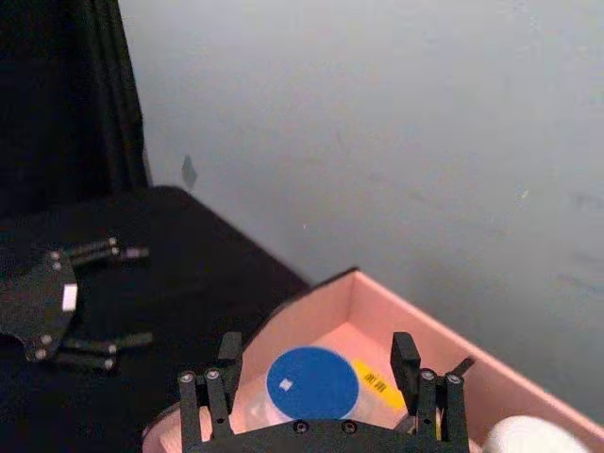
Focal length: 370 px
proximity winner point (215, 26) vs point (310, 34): point (310, 34)
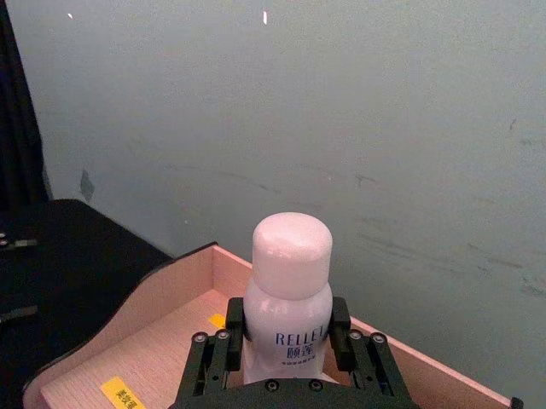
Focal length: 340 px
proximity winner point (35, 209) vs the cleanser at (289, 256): the cleanser at (289, 256)
